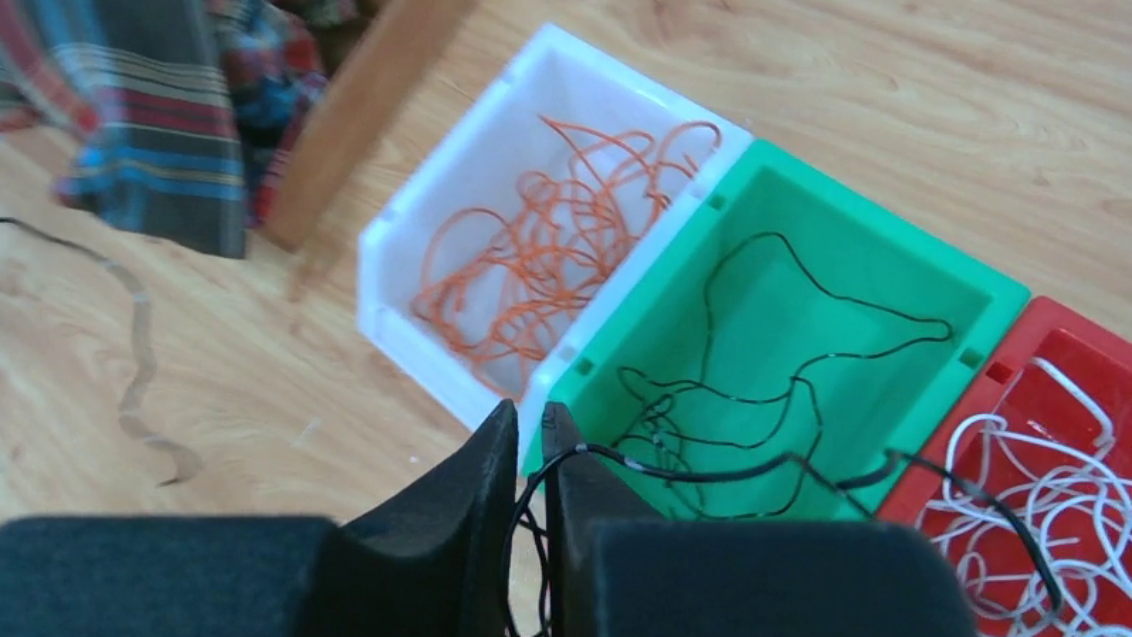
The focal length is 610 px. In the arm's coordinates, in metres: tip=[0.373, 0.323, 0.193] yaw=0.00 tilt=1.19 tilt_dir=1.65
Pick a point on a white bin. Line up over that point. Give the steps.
White bin: at (565, 81)
Spot straight below the gripper: (616, 478)
Gap right in the picture ≈ -0.011 m
Gap up in the picture ≈ 0.188 m
Picture right, in the arm's axes = (cos(yaw), sin(yaw)) = (cos(0.00), sin(0.00)) = (1.000, 0.000)
Picture up, in the arm's axes = (-sin(yaw), cos(yaw)) = (0.000, 1.000)
Move = gap right × picture right + gap up × picture up = -0.011 × (1.000, 0.000) + 0.188 × (0.000, 1.000) = (-0.011, 0.188) m
Target = tip + move = (0.373, 0.323) + (-0.011, 0.188) = (0.362, 0.511) m
Distance to move = √((-0.011)² + 0.188²) = 0.188 m
Lined up already (within 0.02 m)? 0.188 ≥ 0.02, so no
